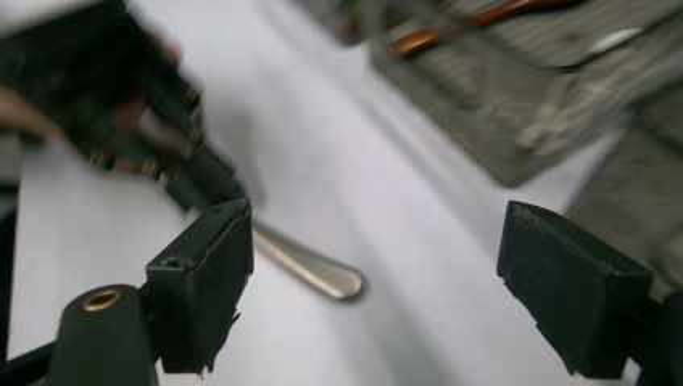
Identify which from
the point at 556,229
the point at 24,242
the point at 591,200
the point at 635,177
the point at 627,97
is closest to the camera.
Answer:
the point at 556,229

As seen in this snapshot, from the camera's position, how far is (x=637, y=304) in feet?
0.203

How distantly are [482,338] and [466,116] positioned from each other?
0.110 meters

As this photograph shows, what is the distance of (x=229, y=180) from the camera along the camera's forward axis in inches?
7.66

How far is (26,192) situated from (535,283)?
1.053 feet

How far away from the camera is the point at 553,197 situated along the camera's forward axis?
0.596 feet

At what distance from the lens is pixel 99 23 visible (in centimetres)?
16.6

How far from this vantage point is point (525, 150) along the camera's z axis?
163 mm

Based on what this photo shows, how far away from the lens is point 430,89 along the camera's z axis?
0.670 ft

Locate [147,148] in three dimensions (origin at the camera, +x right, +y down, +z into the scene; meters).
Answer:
(-0.099, -0.023, 0.177)

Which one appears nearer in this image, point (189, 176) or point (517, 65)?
point (517, 65)

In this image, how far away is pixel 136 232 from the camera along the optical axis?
8.38 inches

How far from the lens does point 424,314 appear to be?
0.158m

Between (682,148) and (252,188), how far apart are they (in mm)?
193

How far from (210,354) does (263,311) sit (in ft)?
0.347

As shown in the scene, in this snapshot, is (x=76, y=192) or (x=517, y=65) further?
(x=76, y=192)

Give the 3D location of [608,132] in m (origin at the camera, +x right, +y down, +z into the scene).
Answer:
(0.151, -0.034, 0.196)

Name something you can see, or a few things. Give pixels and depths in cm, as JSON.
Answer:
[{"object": "handle", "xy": [314, 269], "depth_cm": 17.9}]
